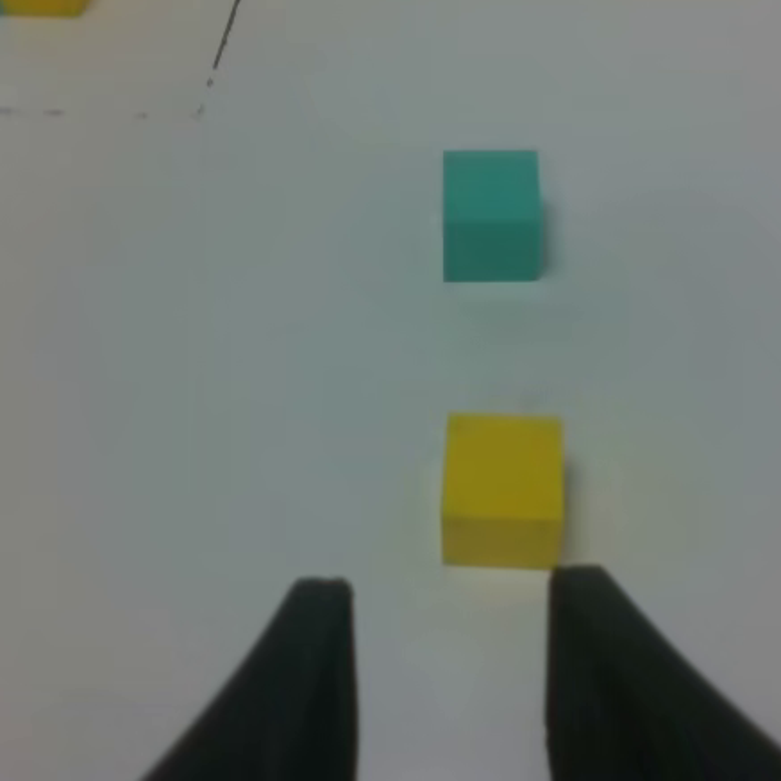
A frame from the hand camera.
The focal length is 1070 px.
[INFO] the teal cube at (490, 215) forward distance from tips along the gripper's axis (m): 0.303
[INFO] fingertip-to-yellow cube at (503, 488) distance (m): 0.225
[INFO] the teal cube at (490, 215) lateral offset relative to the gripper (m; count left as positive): -0.032
